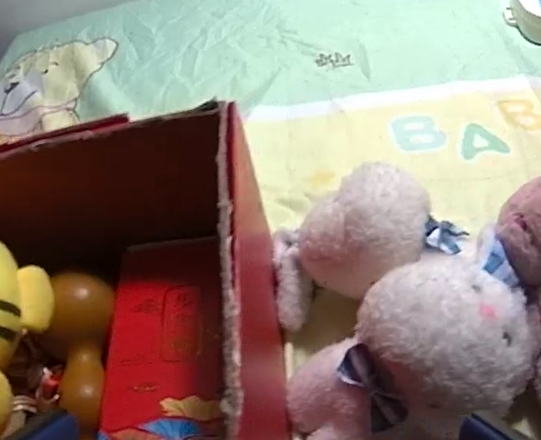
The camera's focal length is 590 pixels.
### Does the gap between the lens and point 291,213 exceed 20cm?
yes

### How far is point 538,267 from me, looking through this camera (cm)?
25.8cm

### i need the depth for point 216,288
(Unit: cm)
30.3cm

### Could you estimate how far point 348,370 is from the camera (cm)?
25.4cm

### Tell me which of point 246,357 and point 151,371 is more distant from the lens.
point 151,371

